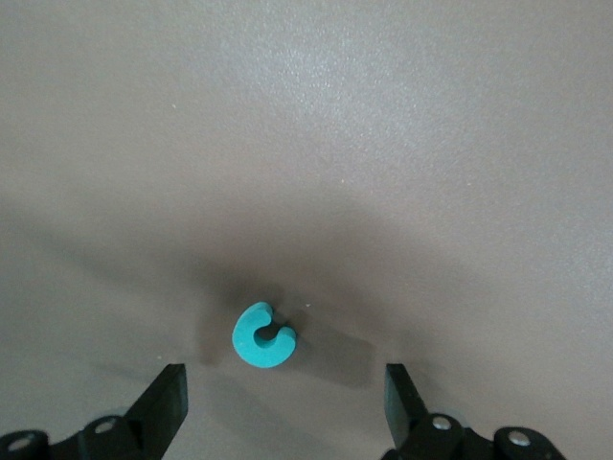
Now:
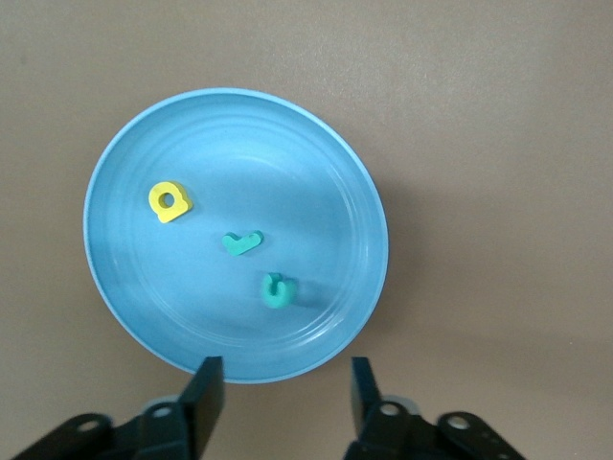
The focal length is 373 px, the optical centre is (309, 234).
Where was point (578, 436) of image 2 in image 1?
[167, 321]
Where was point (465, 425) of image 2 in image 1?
on the gripper
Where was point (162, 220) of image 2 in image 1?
out of view
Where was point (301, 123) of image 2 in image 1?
out of view
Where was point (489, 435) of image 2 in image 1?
on the gripper
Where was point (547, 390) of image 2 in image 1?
[124, 206]
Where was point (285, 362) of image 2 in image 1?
out of view
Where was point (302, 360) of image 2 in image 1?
out of view
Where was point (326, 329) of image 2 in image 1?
out of view
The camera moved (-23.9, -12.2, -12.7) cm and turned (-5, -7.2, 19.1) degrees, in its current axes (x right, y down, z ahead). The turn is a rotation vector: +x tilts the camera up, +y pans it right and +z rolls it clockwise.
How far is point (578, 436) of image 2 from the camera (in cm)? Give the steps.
Match in image 1: (167, 321)
Lens distortion: small
With the camera's turn undone = (167, 321) rotated by (5, 7.2, -19.1) degrees = (249, 317)
Parallax in x = 249 − 578 = -329 px
Pixels from centre = 249 − 309 = -60 px
Depth = (focal length × move right − pixels from centre × move ahead) / parallax = (373 × (-23.9) − (-60) × (-12.7)) / (-329) = (-8914.7 − 762) / (-329) = -9676.7 / (-329) = 29.4 cm
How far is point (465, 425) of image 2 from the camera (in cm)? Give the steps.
Match in image 1: it moves with the camera, so can't triangulate
Depth ≈ 10.3 cm
